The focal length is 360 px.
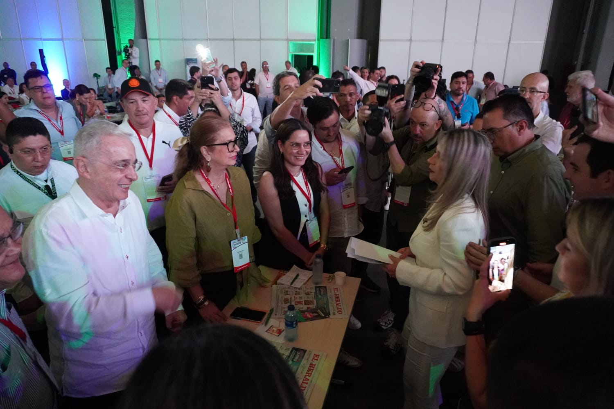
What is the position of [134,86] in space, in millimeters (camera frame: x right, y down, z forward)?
(-1343, -916, 2783)

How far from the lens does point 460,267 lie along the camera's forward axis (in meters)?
1.62

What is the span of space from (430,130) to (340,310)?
55.0 inches

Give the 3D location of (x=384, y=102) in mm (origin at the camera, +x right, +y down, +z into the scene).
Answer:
(638, -841, 2955)

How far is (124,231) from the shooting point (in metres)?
1.56

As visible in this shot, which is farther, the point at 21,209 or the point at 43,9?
the point at 43,9

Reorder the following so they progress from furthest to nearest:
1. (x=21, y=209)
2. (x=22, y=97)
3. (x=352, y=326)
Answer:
(x=22, y=97) → (x=352, y=326) → (x=21, y=209)

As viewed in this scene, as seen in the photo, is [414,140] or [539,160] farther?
[414,140]

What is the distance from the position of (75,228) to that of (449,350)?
5.86ft

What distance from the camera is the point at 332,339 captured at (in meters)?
1.80

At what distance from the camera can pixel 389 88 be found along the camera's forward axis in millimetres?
2887

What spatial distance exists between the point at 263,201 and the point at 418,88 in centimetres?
162

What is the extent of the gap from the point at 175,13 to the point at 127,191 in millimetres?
13239

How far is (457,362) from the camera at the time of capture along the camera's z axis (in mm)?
2646

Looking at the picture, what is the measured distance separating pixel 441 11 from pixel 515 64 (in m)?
2.60

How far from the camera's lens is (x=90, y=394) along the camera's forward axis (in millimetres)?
1489

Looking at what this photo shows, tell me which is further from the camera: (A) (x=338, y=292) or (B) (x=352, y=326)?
(B) (x=352, y=326)

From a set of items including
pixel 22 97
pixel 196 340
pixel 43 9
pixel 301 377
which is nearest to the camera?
pixel 196 340

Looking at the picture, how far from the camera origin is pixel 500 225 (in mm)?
2115

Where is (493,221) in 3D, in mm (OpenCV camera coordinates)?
(1114, 102, 2141)

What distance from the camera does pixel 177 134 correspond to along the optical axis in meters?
3.00

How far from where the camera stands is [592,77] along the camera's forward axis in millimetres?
3469

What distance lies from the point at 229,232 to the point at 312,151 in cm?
109
